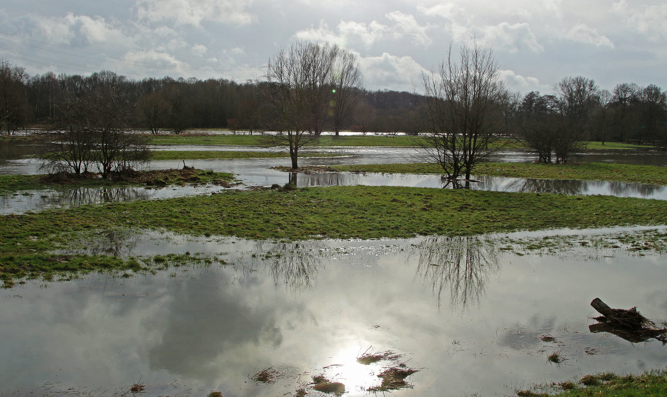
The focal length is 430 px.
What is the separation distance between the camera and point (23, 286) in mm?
8070

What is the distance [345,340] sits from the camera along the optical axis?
6.73 metres

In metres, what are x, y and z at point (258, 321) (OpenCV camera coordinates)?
(-1.26, 2.08, 7.26)

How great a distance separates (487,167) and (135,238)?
29.4 m

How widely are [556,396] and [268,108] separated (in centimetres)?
2919

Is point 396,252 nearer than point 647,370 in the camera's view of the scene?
No

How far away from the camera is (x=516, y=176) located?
30125 millimetres

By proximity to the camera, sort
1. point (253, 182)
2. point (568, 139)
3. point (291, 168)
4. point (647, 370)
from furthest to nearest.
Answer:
point (568, 139) > point (291, 168) > point (253, 182) > point (647, 370)

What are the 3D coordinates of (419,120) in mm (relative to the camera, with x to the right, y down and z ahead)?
(6031, -5469, 30125)

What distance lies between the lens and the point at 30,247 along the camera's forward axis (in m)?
10.0

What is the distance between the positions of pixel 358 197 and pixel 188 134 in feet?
192

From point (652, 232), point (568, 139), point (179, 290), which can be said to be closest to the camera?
point (179, 290)

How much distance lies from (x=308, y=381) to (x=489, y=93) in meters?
23.4

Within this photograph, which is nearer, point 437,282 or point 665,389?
point 665,389

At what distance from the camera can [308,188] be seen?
20375 mm

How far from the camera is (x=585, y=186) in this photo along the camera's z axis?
25.6 meters

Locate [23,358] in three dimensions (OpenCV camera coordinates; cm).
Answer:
(-420, 217, 584)

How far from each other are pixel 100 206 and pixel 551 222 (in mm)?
15769

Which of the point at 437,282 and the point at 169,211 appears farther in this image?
the point at 169,211

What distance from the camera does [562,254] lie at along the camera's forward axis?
37.5 feet

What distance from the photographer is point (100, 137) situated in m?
21.8

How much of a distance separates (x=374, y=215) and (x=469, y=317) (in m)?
7.71

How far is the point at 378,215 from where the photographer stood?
1523cm
